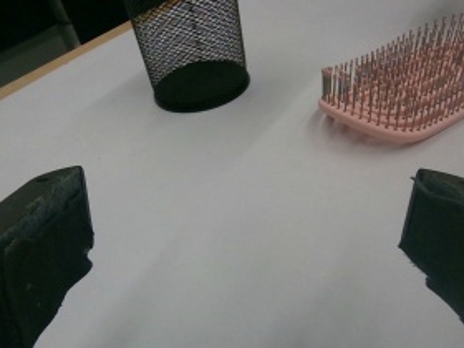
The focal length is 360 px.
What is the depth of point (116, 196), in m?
0.222
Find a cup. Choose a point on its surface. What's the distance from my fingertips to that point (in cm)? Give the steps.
Where the fingertips would meet: pixel (254, 219), depth ≈ 11.2 cm
Cup: pixel (191, 45), depth ≈ 25.1 cm
Forward = object depth - fingertip depth = 25.1 - 11.2 = 13.9 cm
Right of the fingertips ≈ -3.1 cm
Down from the fingertips ≈ -11.4 cm
Distance = sqrt(forward^2 + right^2 + down^2) = sqrt(13.9^2 + (-3.1)^2 + (-11.4)^2) = 18.2 cm
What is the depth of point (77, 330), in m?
0.155
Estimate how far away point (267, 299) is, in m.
0.151
